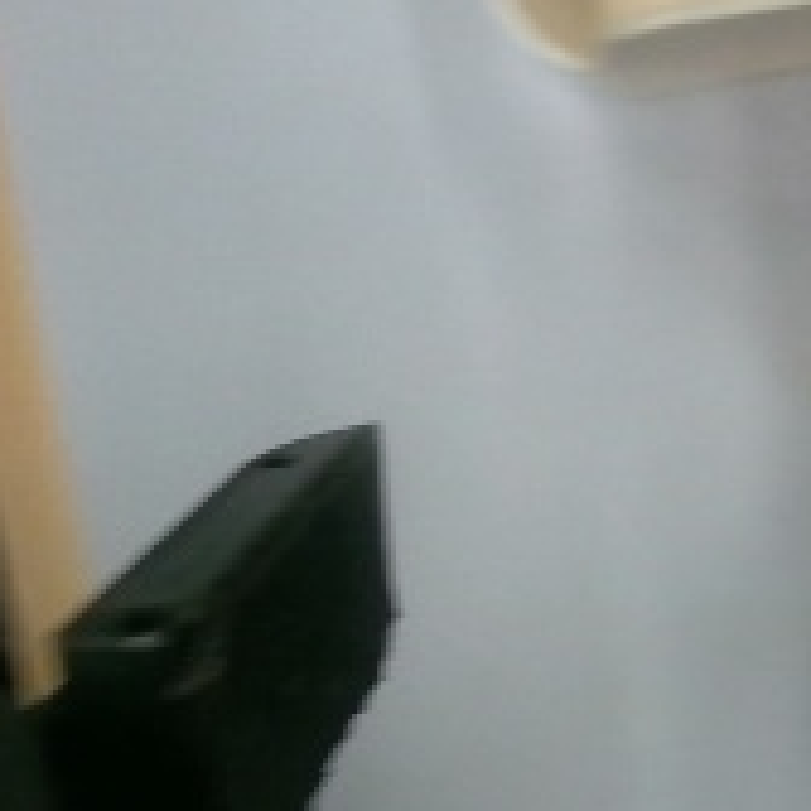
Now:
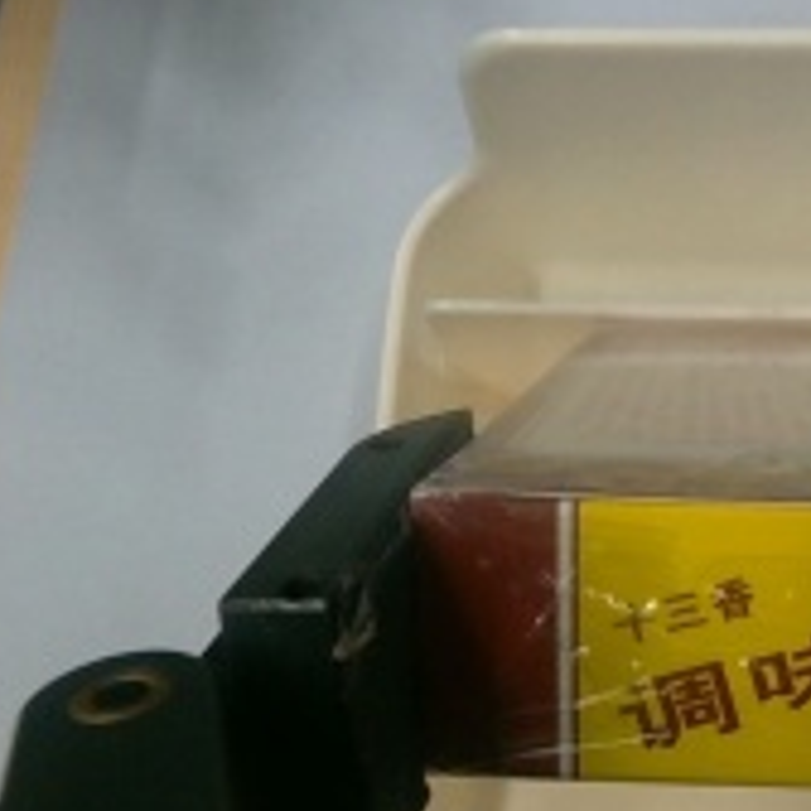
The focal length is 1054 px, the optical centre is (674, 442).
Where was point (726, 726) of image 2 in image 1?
moved
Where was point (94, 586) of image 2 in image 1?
out of view
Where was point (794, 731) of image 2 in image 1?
moved
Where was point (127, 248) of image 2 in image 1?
out of view
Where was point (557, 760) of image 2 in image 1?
on the gripper
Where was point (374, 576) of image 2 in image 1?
on the gripper
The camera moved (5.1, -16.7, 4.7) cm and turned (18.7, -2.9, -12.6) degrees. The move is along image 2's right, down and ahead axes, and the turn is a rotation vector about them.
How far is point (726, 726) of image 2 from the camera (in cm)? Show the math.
Match in image 1: it moved, so can't triangulate
Depth ≈ 7.4 cm
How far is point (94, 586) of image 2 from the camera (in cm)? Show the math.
Match in image 1: out of view, so can't triangulate
Depth ≈ 24.9 cm
